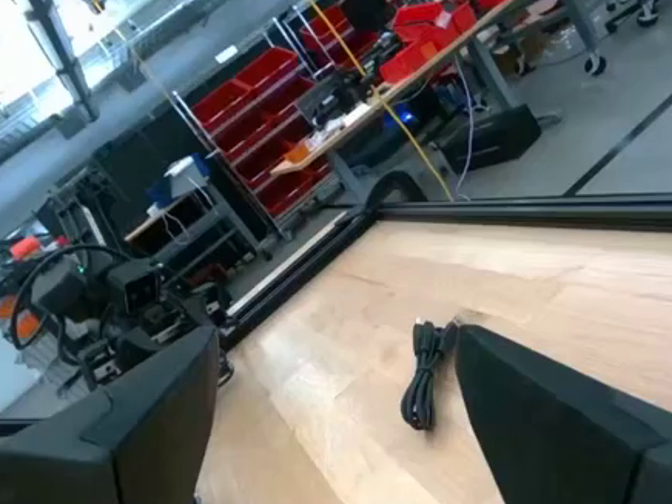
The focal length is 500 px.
Tell me the distance from the viewpoint to the spot at (204, 57).
1: 2.64 m
2: 4.14 m
3: 10.22 m
4: 6.51 m
-> 2
Please report the distance between the lens and the spot at (651, 104).
1: 4.70 m
2: 1.31 m
3: 2.49 m
-> 3
Can you estimate how far the spot at (224, 17) is from the spot at (204, 57)?
1: 0.39 m
2: 0.60 m
-> 1
The spot at (557, 185) — depth?
1: 1.64 m
2: 2.37 m
3: 1.14 m
-> 2
Of the spot at (224, 17) and the spot at (215, 290), which is a longer way from the camera?
1: the spot at (224, 17)
2: the spot at (215, 290)
-> 1
Compute the depth of the spot at (615, 202) in camera coordinates.
1: 0.42 m
2: 0.70 m
-> 1
Estimate how far the spot at (59, 131) lies from the spot at (651, 104) in the physical scene.
1: 8.96 m
2: 4.08 m
-> 2
How much distance lies between the spot at (215, 290) and the spot at (557, 185), point to point?
1: 1.15 m
2: 0.62 m
3: 2.14 m
-> 3
